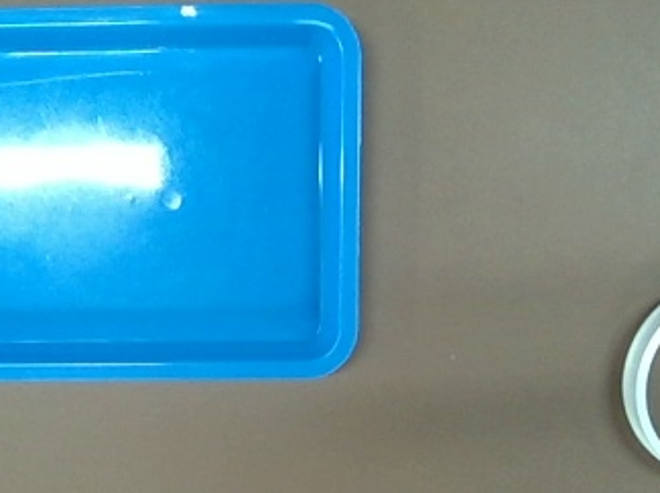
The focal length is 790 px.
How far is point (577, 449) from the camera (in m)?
0.62
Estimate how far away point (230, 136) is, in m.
0.58
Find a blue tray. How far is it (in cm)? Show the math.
Position in the image: (128, 177)
Endpoints: (123, 6), (131, 375)
Size in the image = √((131 - 123)² + (375 - 6)²) = 369 px
Real size ≈ 25.9 cm
Depth = focal length · real size / size in the image = 790 · 25.9 / 369 = 55.4 cm
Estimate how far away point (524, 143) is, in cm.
58.0
